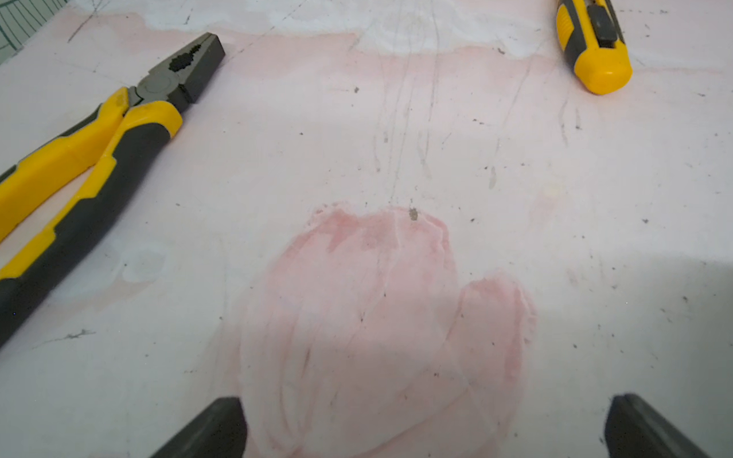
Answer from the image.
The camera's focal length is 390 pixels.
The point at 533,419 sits 131 millimetres from the camera.
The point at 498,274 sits 158 millimetres from the camera.
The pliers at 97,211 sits 183 millimetres from the camera.
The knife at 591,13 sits 209 millimetres from the camera.
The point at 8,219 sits 190 millimetres from the camera.
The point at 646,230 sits 159 millimetres from the camera.
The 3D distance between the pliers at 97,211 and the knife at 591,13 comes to 274 millimetres.
